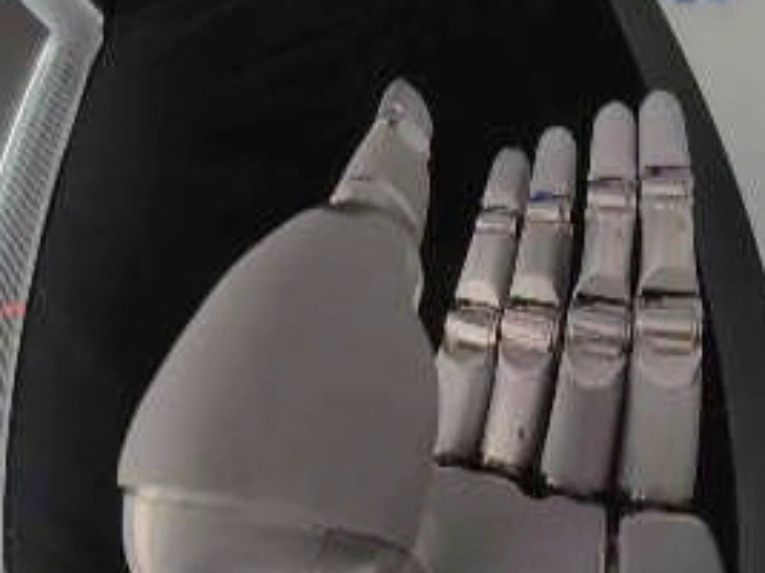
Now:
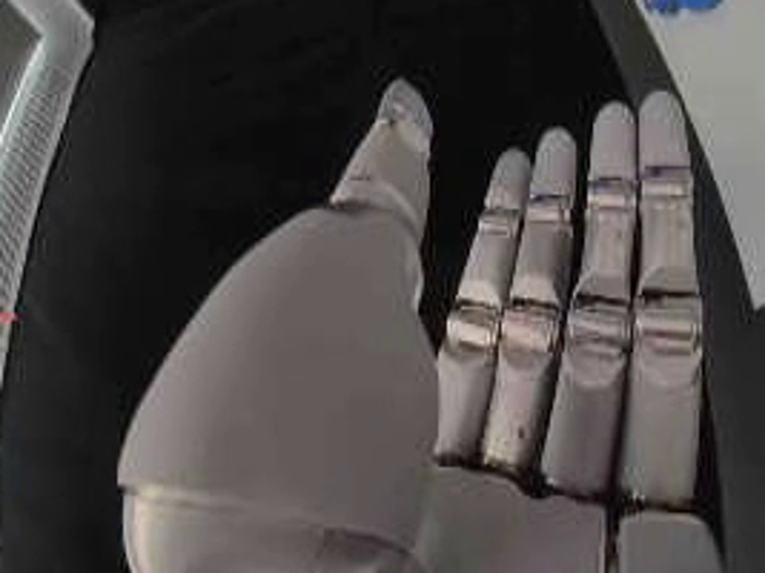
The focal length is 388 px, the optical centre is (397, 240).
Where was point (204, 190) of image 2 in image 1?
[215, 183]
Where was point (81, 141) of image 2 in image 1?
[92, 137]
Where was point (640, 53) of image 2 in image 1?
[655, 40]
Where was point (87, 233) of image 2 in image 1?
[98, 228]
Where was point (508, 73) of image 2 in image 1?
[520, 62]
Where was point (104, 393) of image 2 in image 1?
[116, 387]
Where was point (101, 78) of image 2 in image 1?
[111, 74]
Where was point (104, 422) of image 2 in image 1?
[116, 415]
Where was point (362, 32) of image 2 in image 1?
[372, 23]
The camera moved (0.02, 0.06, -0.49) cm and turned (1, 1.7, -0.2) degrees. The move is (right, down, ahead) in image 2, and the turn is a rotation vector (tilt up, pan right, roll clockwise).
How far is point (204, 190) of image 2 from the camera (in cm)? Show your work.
Same point in image 1: (215, 183)
Lens distortion: too large to triangulate
Estimated depth ≈ 90.2 cm
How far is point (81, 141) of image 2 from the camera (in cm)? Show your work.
Same point in image 1: (92, 137)
Lens distortion: too large to triangulate
Estimated depth ≈ 121.0 cm
